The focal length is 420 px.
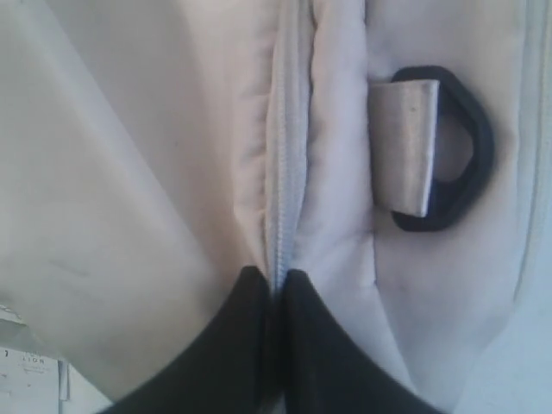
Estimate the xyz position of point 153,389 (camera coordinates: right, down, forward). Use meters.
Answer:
(-0.018, 0.030, 0.064)

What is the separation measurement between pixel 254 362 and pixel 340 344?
1.7 centimetres

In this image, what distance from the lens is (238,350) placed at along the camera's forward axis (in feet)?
0.252

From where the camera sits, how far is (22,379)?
14.04 inches

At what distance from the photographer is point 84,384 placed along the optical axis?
345 mm

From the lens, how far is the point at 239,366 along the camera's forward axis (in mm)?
72

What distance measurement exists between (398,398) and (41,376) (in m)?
0.377

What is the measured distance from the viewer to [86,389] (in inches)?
13.59

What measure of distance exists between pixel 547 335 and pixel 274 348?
0.738 ft

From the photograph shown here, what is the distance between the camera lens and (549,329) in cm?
25.7

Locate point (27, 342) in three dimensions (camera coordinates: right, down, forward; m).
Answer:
(-0.204, 0.127, 0.353)

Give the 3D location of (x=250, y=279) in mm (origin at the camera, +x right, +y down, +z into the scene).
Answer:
(-6, 23, 107)

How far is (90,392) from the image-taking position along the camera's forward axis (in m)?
0.344

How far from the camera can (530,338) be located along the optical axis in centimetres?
25.9

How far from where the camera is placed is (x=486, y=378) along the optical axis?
266mm
